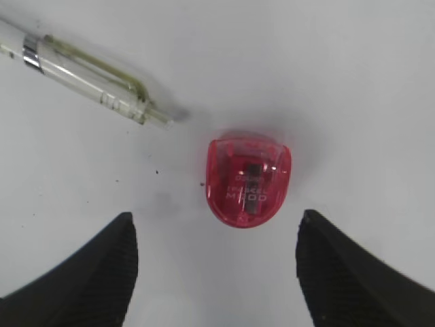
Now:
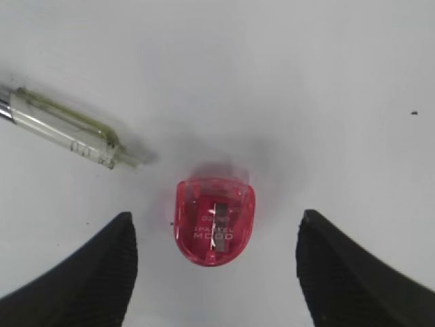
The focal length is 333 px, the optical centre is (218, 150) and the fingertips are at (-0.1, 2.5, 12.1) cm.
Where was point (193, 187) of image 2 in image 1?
[226, 146]
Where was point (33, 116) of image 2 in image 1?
[61, 66]
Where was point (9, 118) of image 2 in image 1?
[37, 67]
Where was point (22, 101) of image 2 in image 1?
[49, 49]
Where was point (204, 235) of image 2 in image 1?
[237, 195]
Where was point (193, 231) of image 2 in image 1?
[225, 191]
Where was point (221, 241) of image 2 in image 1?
[254, 202]
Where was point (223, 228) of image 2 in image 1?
[257, 189]
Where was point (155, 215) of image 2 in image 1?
[185, 174]
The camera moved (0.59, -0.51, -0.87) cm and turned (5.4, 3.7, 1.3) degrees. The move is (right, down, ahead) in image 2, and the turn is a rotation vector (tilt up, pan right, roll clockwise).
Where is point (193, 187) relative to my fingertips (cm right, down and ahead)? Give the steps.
Same point in image 1: (226, 146)
Lens distortion: small
Corrected for the turn = (226, 146) rotated by (-5.4, -3.7, -1.3) degrees = (205, 178)
Shift in x = 205 - 193 = 12 px
Pixels from centre = 205 - 218 = -13 px
Depth = (focal length · move right - pixels from centre · move ahead) / shift = (333 · 0.59 - (-13) · (-0.87)) / 12 = (196.47 - 11.31) / 12 = 185.16 / 12 = 15.4 cm
Right of the camera = (x - centre x) · depth / focal length = (193 - 218) · 15.4 / 333 = -1.2 cm
Down from the camera = (y - centre y) · depth / focal length = (187 - 150) · 15.4 / 333 = 1.7 cm
Offset = (right, down, depth) - fingertips = (-1.2, 1.7, 15.4) - (-0.1, 2.5, 12.1) = (-1.1, -0.8, 3.3) cm
Between the fingers? no
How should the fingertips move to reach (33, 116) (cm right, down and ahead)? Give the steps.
Same point in image 1: (61, 66)
Lens distortion: small
Corrected for the turn = (61, 66) rotated by (-5.4, -3.7, -1.3) degrees = (36, 100)
Shift in y = 100 - 116 = -16 px
Pixels from centre = 100 - 150 = -50 px
Depth = (focal length · move down - pixels from centre · move ahead) / shift = (333 · (-0.51) - (-50) · (-0.87)) / (-16) = (-169.83 - 43.5) / (-16) = -213.33 / (-16) = 13.3 cm
Right of the camera = (x - centre x) · depth / focal length = (33 - 218) · 13.3 / 333 = -7.4 cm
Down from the camera = (y - centre y) · depth / focal length = (116 - 150) · 13.3 / 333 = -1.4 cm
Offset = (right, down, depth) - fingertips = (-7.4, -1.4, 13.3) - (-0.1, 2.5, 12.1) = (-7.3, -3.9, 1.2) cm
Between the fingers? no
